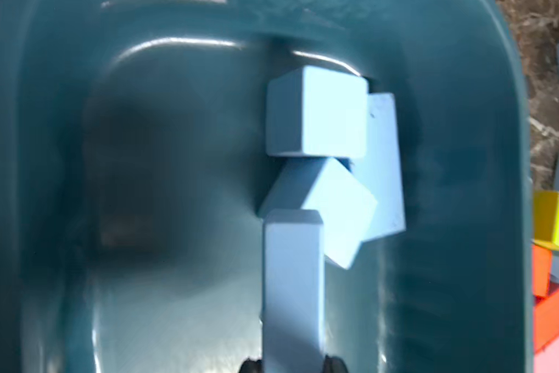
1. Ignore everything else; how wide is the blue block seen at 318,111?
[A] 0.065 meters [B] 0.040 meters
B
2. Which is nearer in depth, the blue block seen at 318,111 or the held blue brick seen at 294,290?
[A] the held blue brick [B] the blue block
A
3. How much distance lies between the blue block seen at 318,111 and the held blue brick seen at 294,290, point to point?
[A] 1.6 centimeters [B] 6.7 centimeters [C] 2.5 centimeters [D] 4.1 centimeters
B
